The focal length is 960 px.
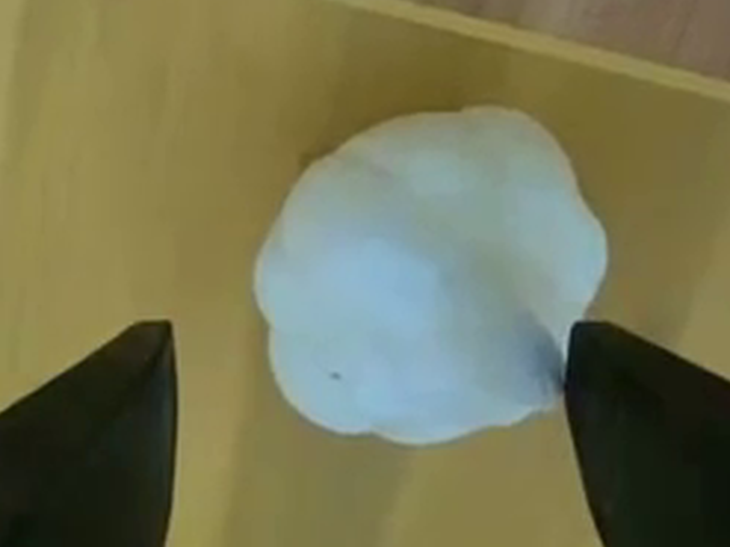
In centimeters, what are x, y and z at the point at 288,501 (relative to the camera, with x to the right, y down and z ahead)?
(-1.7, 4.9, 21.0)

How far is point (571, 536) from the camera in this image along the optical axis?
209 millimetres

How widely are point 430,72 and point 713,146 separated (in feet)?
0.176

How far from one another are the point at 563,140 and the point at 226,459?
9.7cm

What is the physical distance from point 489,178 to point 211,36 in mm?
64

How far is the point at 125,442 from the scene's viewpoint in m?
0.082

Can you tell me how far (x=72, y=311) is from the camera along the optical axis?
0.197m

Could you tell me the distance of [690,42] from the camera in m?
0.175

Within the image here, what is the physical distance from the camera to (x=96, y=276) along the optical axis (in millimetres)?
194

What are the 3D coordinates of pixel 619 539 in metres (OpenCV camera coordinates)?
(0.024, 0.025, 0.096)

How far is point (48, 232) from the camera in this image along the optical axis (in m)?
0.191

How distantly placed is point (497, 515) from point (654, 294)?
58 millimetres

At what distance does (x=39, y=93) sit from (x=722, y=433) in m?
0.146

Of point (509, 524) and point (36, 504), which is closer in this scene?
point (36, 504)

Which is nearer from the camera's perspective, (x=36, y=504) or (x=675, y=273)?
(x=36, y=504)

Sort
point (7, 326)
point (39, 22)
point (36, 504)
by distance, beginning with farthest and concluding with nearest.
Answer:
point (7, 326), point (39, 22), point (36, 504)

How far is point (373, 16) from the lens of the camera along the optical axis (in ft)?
0.572

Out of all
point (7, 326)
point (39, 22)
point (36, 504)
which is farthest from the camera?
point (7, 326)

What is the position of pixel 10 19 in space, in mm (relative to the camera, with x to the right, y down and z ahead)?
(-69, -49, 177)

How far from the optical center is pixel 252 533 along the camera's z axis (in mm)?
213

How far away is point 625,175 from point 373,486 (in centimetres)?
8.3

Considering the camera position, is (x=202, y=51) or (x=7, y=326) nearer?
(x=202, y=51)

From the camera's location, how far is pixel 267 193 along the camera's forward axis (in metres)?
0.186
